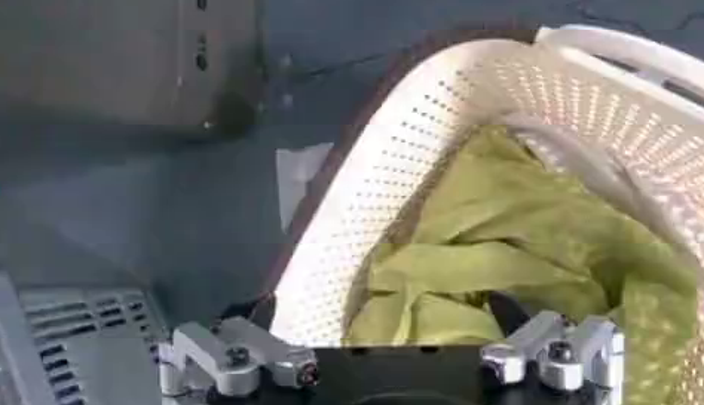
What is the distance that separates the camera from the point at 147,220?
716mm

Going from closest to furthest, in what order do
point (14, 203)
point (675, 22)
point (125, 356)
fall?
1. point (675, 22)
2. point (125, 356)
3. point (14, 203)

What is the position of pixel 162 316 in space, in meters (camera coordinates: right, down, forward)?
(-0.266, 0.160, 0.698)

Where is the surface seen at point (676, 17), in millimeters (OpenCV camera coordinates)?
(289, -165, 421)

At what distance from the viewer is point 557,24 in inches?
18.39

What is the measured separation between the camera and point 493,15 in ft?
1.620

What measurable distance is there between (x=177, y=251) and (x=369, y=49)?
38.2cm

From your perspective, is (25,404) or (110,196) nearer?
(25,404)

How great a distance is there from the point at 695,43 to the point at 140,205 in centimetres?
69.9

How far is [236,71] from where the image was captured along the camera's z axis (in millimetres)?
584

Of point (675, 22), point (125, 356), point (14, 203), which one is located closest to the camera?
point (675, 22)

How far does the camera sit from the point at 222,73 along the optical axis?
0.564m

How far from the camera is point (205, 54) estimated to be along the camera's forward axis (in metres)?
0.541

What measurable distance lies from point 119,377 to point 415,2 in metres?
0.552

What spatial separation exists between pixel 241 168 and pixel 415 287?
32.6 centimetres

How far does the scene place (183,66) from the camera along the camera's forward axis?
51.3 cm

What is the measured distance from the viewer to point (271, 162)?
0.620 meters

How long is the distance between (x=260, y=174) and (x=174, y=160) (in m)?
0.148

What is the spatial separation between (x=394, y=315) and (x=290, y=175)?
257 mm

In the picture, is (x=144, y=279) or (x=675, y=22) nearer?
(x=675, y=22)

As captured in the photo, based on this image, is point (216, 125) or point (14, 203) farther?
point (14, 203)

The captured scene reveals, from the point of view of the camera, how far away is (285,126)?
2.003 feet

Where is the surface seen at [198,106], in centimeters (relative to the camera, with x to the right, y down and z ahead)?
(-16.7, -10.5, 53.2)
